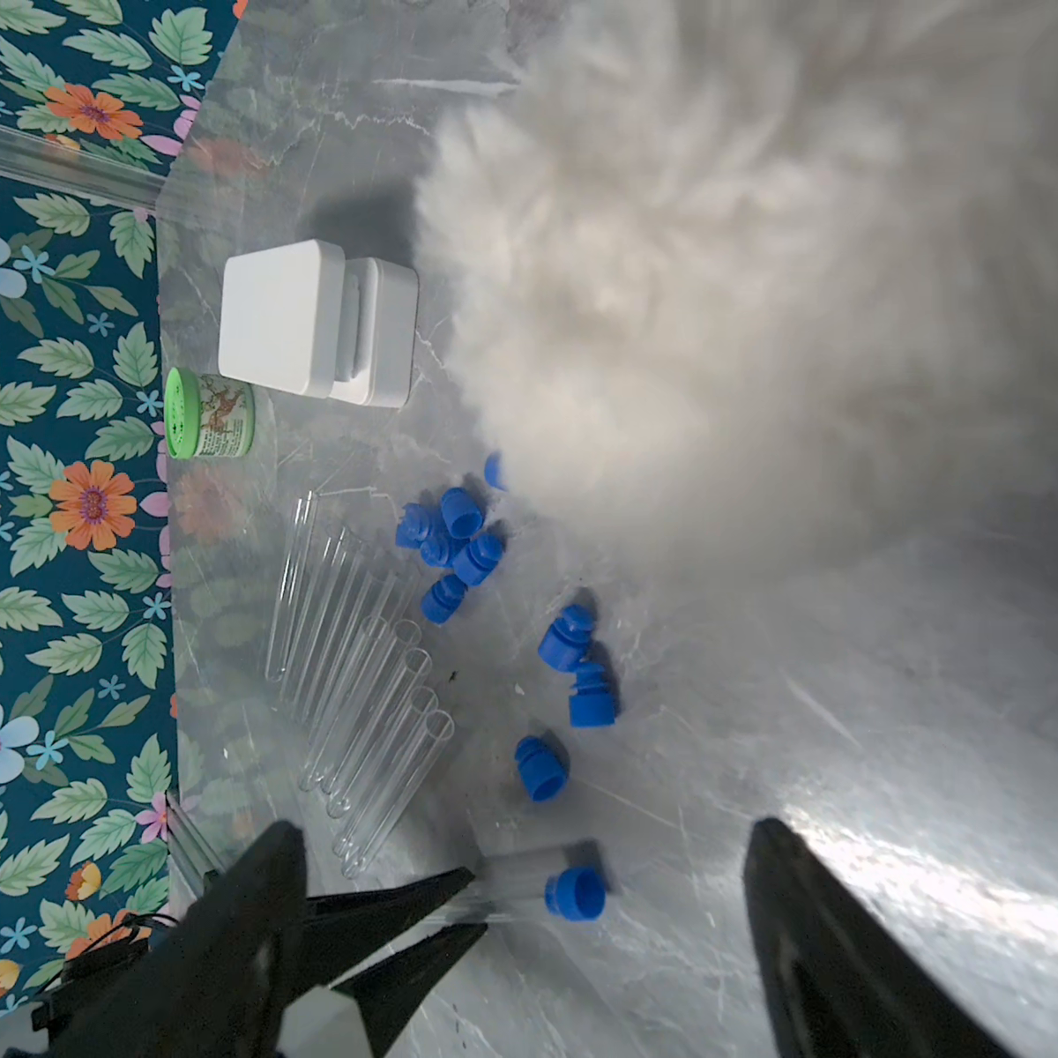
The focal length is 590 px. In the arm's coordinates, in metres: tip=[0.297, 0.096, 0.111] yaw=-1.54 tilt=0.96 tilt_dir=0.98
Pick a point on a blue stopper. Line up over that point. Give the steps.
Blue stopper: at (542, 773)
Going straight down, the gripper lands at: (796, 727)
Error right in the image ~ -0.090 m
Error up in the image ~ -0.035 m
Image right, in the arm's axes = (cos(yaw), sin(yaw)) = (cos(-1.54), sin(-1.54)) = (0.031, -1.000)
Image up, in the arm's axes = (-sin(yaw), cos(yaw)) = (1.000, 0.031)
Move = error right * image right + error up * image up = -0.090 * (0.031, -1.000) + (-0.035) * (1.000, 0.031) = (-0.038, 0.089) m
New position = tip + move = (0.297, 0.096) + (-0.038, 0.089) = (0.259, 0.185) m
Distance to move = sqrt((-0.038)**2 + 0.089**2) = 0.097 m
Already lined up (within 0.02 m)? 0.097 >= 0.02, so no
